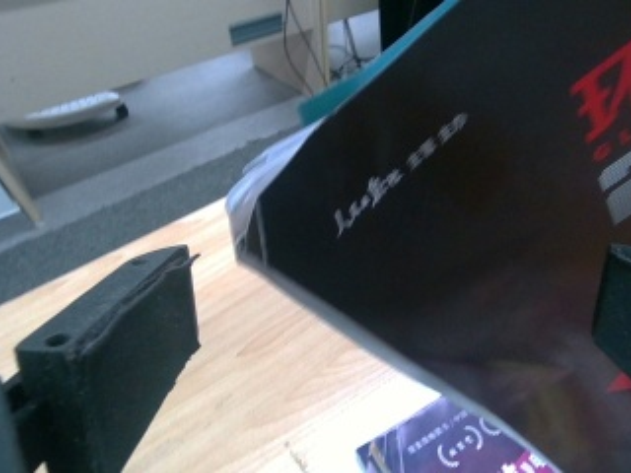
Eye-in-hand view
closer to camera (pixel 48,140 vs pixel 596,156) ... Pixel 596,156
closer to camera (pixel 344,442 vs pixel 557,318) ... Pixel 557,318
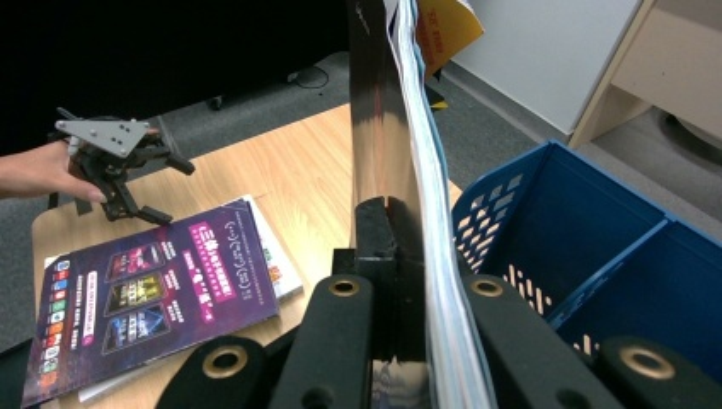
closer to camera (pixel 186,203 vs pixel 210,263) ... Pixel 210,263
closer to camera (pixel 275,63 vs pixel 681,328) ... Pixel 681,328
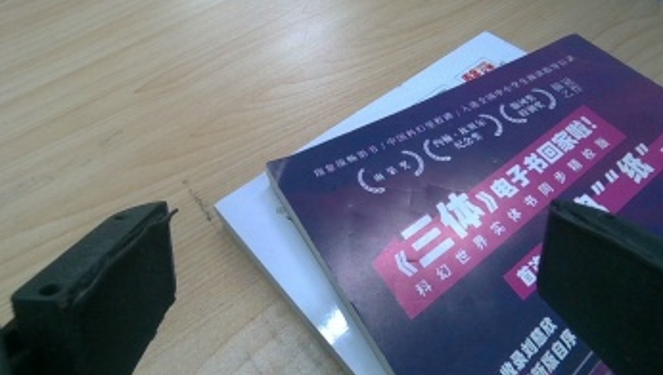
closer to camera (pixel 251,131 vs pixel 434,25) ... Pixel 251,131
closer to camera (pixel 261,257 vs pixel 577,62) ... Pixel 261,257
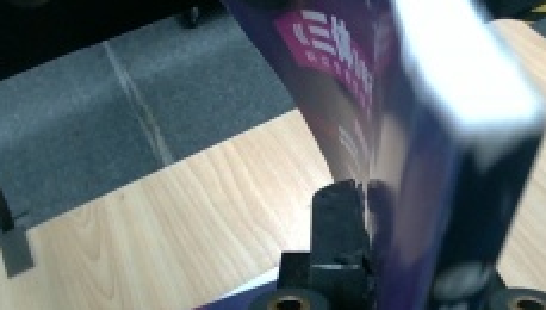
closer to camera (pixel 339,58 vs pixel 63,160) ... Pixel 339,58
